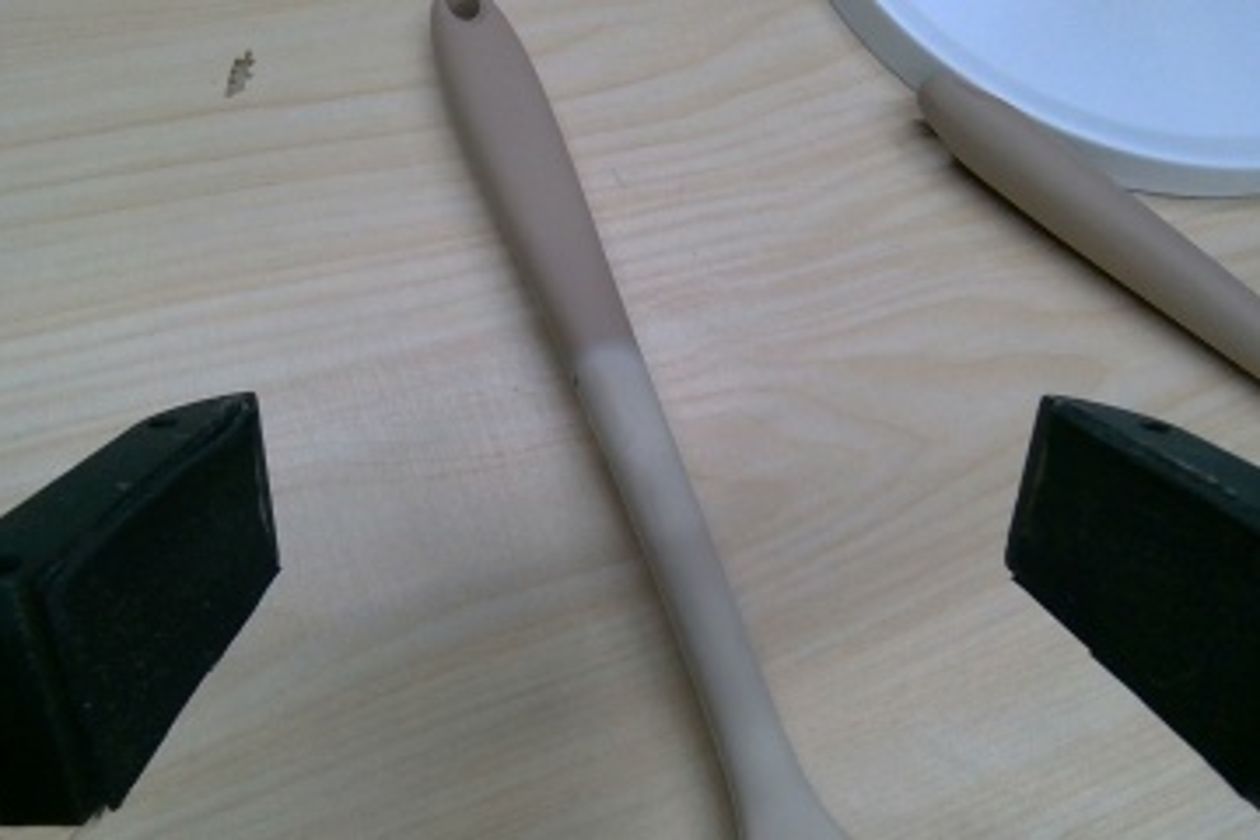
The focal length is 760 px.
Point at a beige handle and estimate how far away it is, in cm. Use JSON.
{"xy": [1013, 152], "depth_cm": 19.6}
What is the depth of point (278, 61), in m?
0.202
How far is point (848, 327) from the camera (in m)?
0.190
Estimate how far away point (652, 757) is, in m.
0.150
